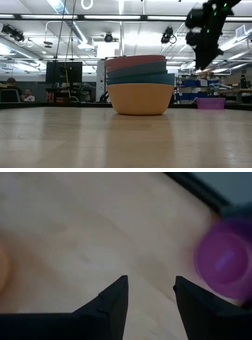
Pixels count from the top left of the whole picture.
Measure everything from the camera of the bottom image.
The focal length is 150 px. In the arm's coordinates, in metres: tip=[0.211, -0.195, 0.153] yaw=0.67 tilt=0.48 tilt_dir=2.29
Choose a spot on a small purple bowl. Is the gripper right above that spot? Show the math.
Small purple bowl: pixel (234, 260)
Going straight down, the gripper lands at: (143, 277)
Gap right in the picture ≈ 0.155 m
Gap up in the picture ≈ 0.029 m
Picture right, in the arm's axes = (cos(yaw), sin(yaw)) = (cos(0.67), sin(0.67)) = (0.784, 0.621)
Picture up, in the arm's axes = (-sin(yaw), cos(yaw)) = (-0.621, 0.784)
Move = gap right * picture right + gap up * picture up = 0.155 * (0.784, 0.621) + 0.029 * (-0.621, 0.784) = (0.104, 0.119) m
Goal = tip + move = (0.211, -0.195) + (0.104, 0.119) = (0.315, -0.076) m
Length of the move = sqrt(0.104^2 + 0.119^2) = 0.158 m
Lined up (within 0.02 m)? 0.158 >= 0.02, so no
